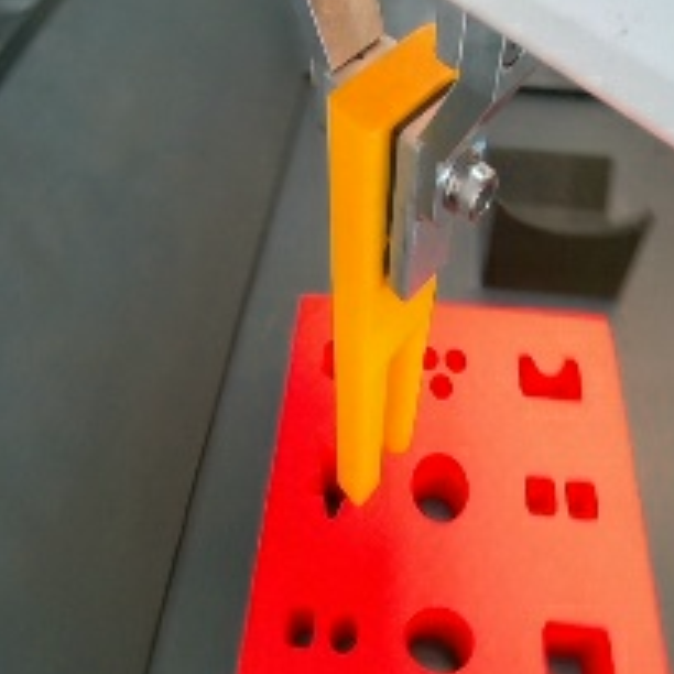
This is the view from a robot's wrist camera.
### Depth estimate for the point at column 384, row 649, please. Reply in plain English.
It's 28.3 cm away.

### please estimate depth for the point at column 576, row 110
Reply in plain English.
About 56.8 cm from the camera.

### Let me check the distance from the point at column 649, row 24 to the point at column 127, row 427. Reply in plain English.
Somewhere around 35.5 cm.

### Compare the depth of the point at column 242, row 302 and the point at column 127, row 427. Which is farther? Reply in plain English.
That would be the point at column 242, row 302.

